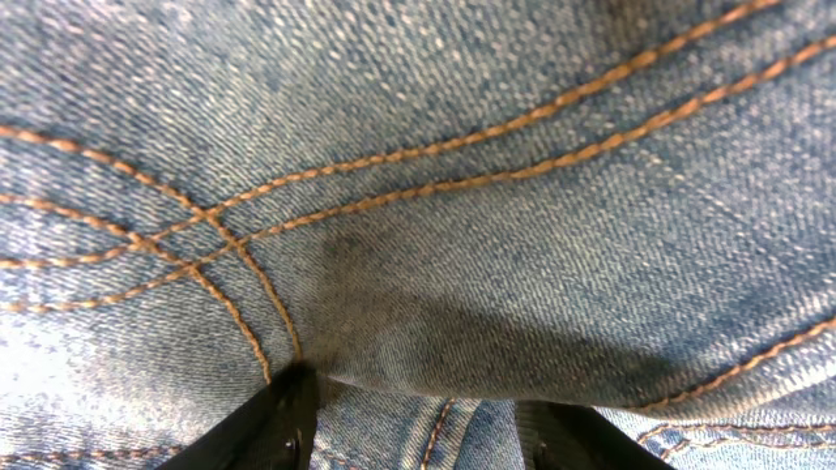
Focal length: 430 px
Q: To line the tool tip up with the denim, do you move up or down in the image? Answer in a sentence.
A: Going by the hand-eye camera, the hand must shift toward the denim up.
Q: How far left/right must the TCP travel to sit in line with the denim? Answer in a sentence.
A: The lateral shift required before the jaws line up with the denim is 3.1 cm to the right.
